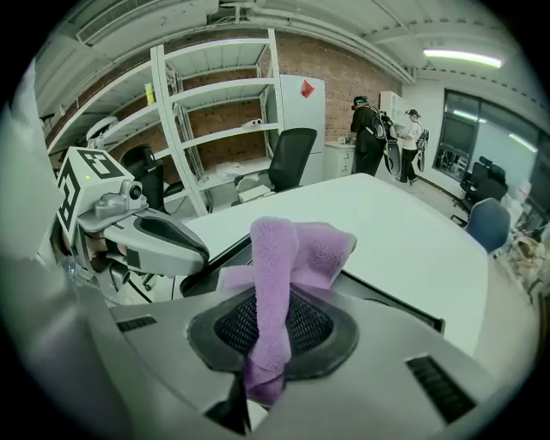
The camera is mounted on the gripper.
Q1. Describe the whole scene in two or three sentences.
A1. A wide fisheye view shows an office or workshop room with a large white table, a purple cloth held close to the camera, and a robotic device with a black-and-white marker cube on the left. Behind the table are mostly empty white shelves, office chairs and a brick wall. Two people stand near the back of the room, and there are dark windows on the right.

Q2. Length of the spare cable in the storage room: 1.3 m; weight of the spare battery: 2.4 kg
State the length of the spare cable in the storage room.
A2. The spare cable in the storage room is 1.3 m long.

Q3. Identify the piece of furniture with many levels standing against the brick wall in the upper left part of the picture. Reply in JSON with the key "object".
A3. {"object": "shelving unit"}

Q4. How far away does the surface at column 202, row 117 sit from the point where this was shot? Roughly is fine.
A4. ~4 ft.

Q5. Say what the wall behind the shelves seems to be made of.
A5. Reddish-brown brick

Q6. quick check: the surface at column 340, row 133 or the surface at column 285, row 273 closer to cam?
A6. The surface at column 285, row 273.

